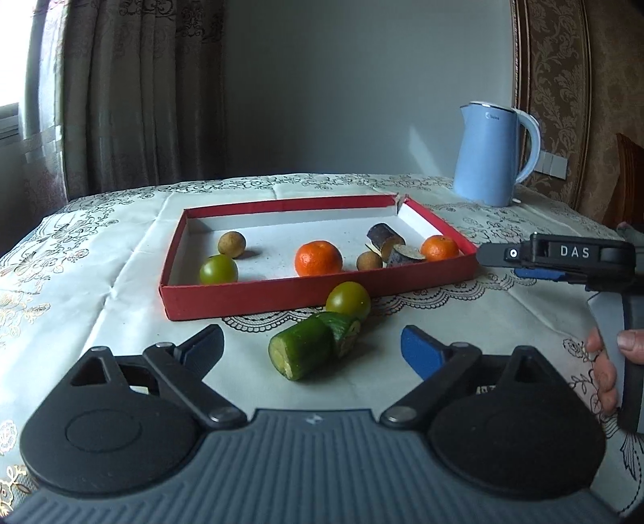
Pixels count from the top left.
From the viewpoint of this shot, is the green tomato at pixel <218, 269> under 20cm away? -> No.
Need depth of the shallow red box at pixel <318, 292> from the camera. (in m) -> Roughly 0.246m.
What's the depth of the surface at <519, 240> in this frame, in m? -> Roughly 0.409m.
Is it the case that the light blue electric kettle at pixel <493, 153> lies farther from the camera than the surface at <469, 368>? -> Yes.
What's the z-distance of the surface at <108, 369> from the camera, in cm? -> Roughly 7.2cm.
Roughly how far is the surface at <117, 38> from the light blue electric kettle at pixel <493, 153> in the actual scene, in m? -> Roughly 1.003m.
